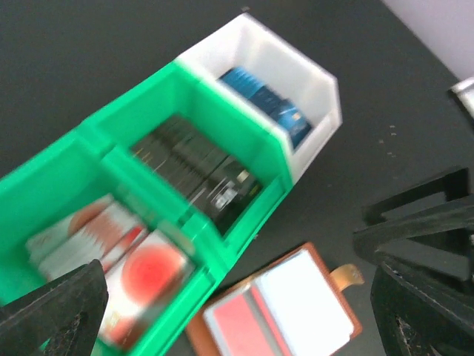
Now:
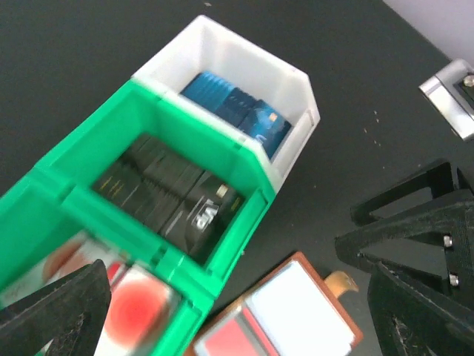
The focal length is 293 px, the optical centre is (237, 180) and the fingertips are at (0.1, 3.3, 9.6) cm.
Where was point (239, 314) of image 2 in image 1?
[247, 291]
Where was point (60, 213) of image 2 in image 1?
[97, 169]
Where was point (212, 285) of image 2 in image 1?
[228, 257]
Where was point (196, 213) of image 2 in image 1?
[217, 192]
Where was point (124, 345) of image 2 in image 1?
[137, 302]
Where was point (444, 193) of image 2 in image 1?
[459, 197]
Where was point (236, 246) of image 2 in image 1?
[252, 227]
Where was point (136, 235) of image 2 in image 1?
[167, 196]
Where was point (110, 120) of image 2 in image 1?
[150, 95]
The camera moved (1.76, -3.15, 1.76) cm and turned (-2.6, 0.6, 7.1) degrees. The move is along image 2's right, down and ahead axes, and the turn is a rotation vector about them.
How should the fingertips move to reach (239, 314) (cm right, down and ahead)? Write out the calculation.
In image 1: (247, 291)
Lens distortion: small
With the camera's turn undone = (247, 291) rotated by (2.6, -0.6, -7.1) degrees = (256, 274)
Disparity in y = 274 − 314 = -40 px
Pixels from centre = 274 − 180 = 94 px
Depth = (focal length × move down − pixels from centre × move ahead) / disparity = (293 × (-3.15) − 94 × 1.76) / (-40) = (-922.95 − 165.44) / (-40) = -1088.39 / (-40) = 27.2 cm
Right of the camera = (x − centre x) × depth / focal length = (239 − 237) × 27.2 / 293 = 0.2 cm
Down from the camera = (y − centre y) × depth / focal length = (314 − 180) × 27.2 / 293 = 12.4 cm
From the fingertips = (right, down, depth) − fingertips = (0.2, 12.4, 27.2) − (0.1, 3.3, 9.6) = (0.1, 9.1, 17.6) cm
Between the fingers? no
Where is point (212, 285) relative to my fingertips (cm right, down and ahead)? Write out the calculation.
In image 1: (228, 257)
Lens distortion: small
With the camera's turn undone = (228, 257) rotated by (2.6, -0.6, -7.1) degrees = (234, 244)
Disparity in y = 244 − 285 = -41 px
Pixels from centre = 244 − 180 = 64 px
Depth = (focal length × move down − pixels from centre × move ahead) / disparity = (293 × (-3.15) − 64 × 1.76) / (-41) = (-922.95 − 112.64) / (-41) = -1035.59 / (-41) = 25.3 cm
Right of the camera = (x − centre x) × depth / focal length = (212 − 237) × 25.3 / 293 = -2.2 cm
Down from the camera = (y − centre y) × depth / focal length = (285 − 180) × 25.3 / 293 = 9.1 cm
From the fingertips = (right, down, depth) − fingertips = (-2.2, 9.1, 25.3) − (0.1, 3.3, 9.6) = (-2.3, 5.8, 15.7) cm
Between the fingers? no
